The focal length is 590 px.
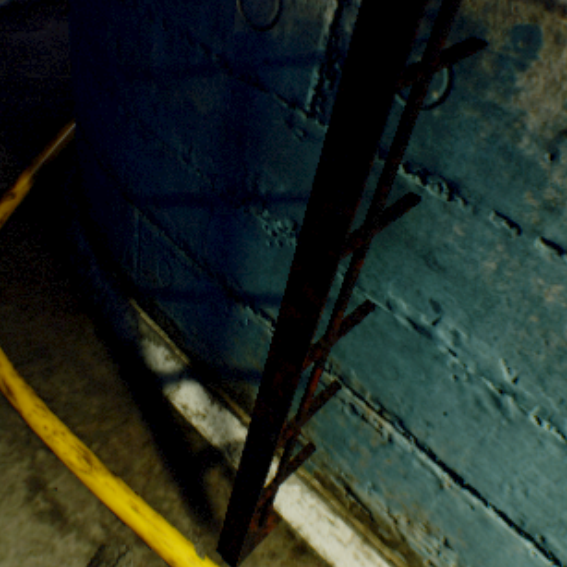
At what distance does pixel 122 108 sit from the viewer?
65.9 inches

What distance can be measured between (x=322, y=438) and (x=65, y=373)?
0.97 metres

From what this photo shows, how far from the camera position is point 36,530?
174cm

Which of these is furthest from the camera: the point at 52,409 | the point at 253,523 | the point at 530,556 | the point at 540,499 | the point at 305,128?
the point at 52,409

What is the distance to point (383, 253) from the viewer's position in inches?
48.8

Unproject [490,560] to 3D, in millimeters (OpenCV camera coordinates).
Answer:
(465, 624, 1483)

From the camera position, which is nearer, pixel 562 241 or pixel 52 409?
pixel 562 241

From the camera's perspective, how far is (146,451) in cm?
197

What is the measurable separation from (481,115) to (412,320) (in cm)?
47

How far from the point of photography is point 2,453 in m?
1.86

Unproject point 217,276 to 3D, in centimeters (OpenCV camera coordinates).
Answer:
(-20, -3, 169)

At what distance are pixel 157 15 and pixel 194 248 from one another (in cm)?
65

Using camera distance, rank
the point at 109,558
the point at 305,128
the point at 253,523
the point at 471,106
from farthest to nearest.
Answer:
the point at 253,523, the point at 109,558, the point at 305,128, the point at 471,106

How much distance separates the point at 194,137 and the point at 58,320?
1.14m

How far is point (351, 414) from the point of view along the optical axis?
1.57m

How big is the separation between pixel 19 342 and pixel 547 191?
73.6 inches

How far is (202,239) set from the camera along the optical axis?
1.65 metres

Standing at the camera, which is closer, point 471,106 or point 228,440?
point 471,106

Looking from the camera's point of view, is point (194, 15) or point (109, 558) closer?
point (194, 15)

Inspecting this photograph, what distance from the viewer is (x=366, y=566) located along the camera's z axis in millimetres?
1778

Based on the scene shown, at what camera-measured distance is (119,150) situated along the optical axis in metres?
1.81

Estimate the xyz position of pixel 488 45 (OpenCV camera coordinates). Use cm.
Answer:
(31, -37, 90)

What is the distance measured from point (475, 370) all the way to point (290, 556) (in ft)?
3.13
